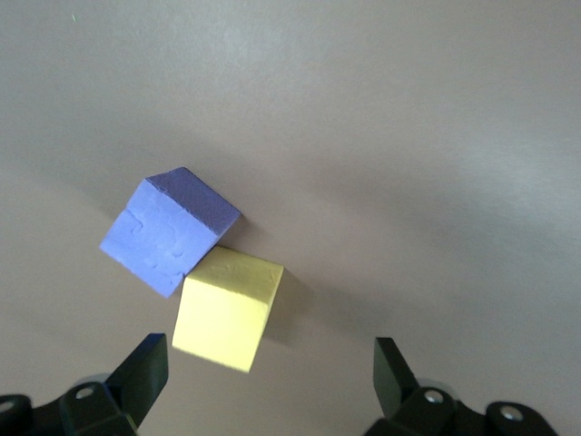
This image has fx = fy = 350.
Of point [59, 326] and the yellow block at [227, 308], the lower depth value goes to the yellow block at [227, 308].
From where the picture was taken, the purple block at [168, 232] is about 23 centimetres away.
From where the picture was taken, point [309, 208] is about 27 centimetres away.
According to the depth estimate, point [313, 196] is 27 centimetres from the camera.
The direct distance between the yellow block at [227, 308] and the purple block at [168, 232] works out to 6 centimetres.
